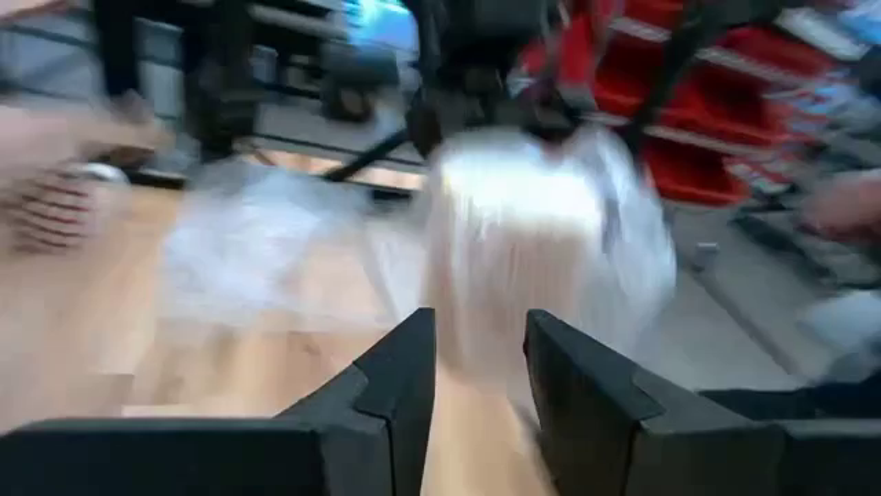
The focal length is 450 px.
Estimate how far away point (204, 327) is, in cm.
43.1
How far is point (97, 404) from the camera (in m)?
0.344
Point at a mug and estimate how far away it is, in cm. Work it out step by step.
Pixel: (69, 201)
Edges: (56, 169), (81, 244)
Size in pixels = √((81 - 56)² + (244 - 169)²) = 79 px
Actual size ≈ 8.5 cm
Distance from the camera = focal length · actual size / size in pixels = 450 · 8.5 / 79 = 48.4 cm
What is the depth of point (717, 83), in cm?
194.8
